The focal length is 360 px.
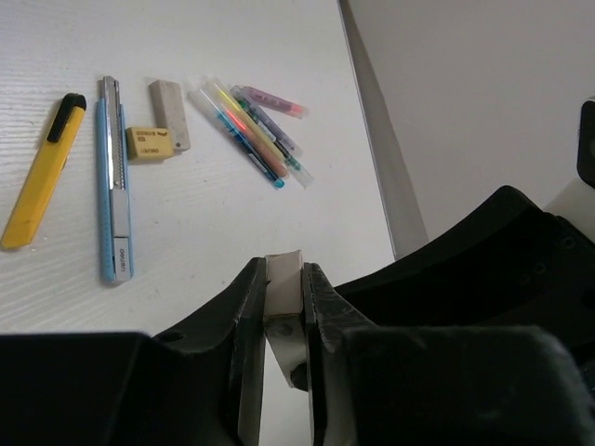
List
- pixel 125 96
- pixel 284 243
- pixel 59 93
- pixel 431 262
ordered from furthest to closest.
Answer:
pixel 284 243 > pixel 125 96 > pixel 59 93 > pixel 431 262

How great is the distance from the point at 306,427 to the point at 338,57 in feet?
1.80

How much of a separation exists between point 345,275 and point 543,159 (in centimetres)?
43.4

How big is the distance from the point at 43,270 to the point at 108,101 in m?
0.12

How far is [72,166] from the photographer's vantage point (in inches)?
8.97

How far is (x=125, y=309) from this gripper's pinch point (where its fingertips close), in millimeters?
154

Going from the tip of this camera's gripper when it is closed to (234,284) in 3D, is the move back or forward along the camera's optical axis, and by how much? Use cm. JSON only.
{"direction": "back", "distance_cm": 3.6}

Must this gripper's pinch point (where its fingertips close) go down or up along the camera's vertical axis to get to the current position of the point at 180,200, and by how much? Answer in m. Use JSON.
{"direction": "up", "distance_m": 0.039}

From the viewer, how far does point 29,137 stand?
0.21 meters

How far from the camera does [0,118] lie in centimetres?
19.9

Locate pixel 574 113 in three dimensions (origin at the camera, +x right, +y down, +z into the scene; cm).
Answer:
(46.5, -19.4, 61.1)

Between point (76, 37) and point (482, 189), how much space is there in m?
0.68

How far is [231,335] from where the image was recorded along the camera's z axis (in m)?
0.07

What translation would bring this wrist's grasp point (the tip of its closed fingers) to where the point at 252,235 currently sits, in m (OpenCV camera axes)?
(-0.042, -0.009, 0.217)

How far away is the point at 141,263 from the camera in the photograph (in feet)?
0.85

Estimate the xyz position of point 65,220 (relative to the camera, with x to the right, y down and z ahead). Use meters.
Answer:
(-0.144, -0.005, 0.221)

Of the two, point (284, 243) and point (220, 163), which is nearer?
point (220, 163)

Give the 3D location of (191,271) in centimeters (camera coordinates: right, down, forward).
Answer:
(-8.8, 3.5, 29.7)

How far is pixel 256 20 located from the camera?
0.42 m

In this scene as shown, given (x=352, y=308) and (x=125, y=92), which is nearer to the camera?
(x=352, y=308)

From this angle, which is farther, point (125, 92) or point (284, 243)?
point (284, 243)

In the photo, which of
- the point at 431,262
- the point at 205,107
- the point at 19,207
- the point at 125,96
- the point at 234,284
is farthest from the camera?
the point at 205,107

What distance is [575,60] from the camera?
0.59 meters

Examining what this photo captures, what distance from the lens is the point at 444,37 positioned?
64.6 cm

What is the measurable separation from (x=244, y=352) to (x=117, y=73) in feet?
0.85

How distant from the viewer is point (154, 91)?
0.923ft

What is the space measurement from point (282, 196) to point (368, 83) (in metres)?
0.42
